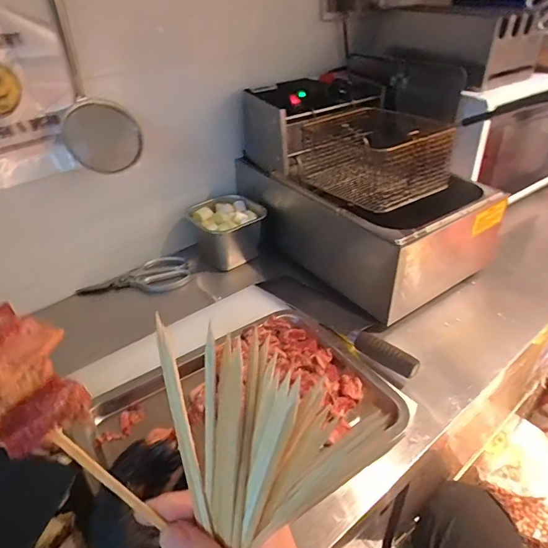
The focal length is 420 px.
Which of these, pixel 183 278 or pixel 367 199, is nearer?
pixel 367 199

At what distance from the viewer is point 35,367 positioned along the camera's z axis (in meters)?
0.209

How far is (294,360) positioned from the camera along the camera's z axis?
0.557m

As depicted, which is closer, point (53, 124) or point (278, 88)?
point (53, 124)

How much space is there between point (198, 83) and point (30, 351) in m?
0.962

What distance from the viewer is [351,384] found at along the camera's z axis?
0.543 metres

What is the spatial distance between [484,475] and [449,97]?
29.83 inches

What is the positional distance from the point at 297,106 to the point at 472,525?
2.502ft

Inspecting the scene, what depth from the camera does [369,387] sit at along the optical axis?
0.546 meters

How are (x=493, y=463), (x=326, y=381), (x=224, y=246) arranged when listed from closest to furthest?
(x=326, y=381) → (x=224, y=246) → (x=493, y=463)

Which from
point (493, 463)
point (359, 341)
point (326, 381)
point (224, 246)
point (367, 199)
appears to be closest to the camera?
point (326, 381)

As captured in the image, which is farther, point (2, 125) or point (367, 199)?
point (367, 199)

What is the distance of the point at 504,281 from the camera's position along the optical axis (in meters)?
0.755

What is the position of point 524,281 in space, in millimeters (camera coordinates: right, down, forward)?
(439, 12, 743)

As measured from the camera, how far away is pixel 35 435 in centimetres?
20.8

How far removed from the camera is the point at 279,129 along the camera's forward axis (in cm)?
72.4

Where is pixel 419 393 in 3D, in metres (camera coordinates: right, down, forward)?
(0.187, 0.154, 0.547)

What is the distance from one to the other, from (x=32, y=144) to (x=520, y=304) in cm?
80.4

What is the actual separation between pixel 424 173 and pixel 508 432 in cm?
76.8

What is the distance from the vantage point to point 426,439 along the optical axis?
531 millimetres

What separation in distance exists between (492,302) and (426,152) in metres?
0.278

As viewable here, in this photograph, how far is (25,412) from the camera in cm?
20.4

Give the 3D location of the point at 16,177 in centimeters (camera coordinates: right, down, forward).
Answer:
(-36.4, -13.6, 60.0)
